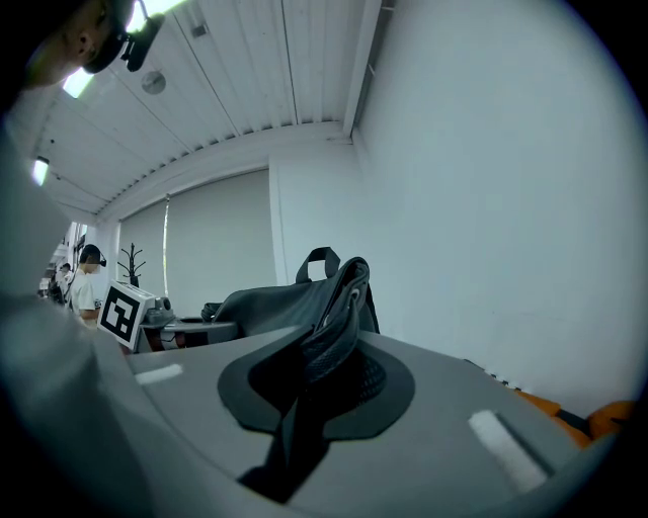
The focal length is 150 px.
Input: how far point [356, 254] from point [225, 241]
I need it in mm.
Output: That's roughly 1588 mm.
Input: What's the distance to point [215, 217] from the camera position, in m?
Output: Approximately 1.753 m.
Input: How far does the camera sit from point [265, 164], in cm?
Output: 176.6 cm or so.
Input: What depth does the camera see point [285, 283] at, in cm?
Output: Point [285, 283] sits about 149.8 cm away.
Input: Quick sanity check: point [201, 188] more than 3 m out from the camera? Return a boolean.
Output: False
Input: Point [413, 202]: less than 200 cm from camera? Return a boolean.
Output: True
